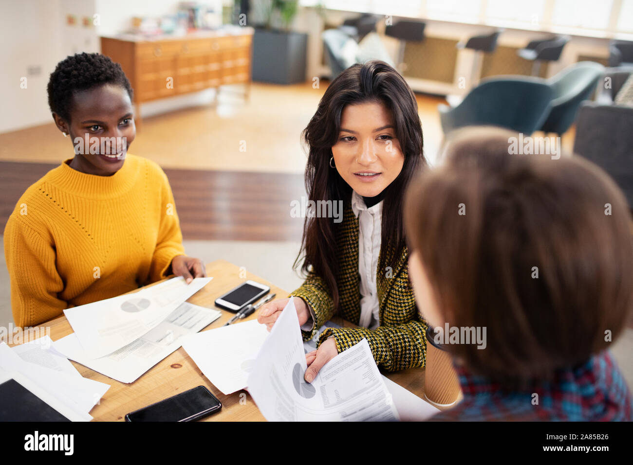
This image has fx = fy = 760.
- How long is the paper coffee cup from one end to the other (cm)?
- 11.9 cm
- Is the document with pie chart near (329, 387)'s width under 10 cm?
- No
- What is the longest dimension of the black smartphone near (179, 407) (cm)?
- 13.3 cm
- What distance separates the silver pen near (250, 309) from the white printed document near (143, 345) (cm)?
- 20.5 cm
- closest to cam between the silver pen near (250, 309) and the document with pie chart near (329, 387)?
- The document with pie chart
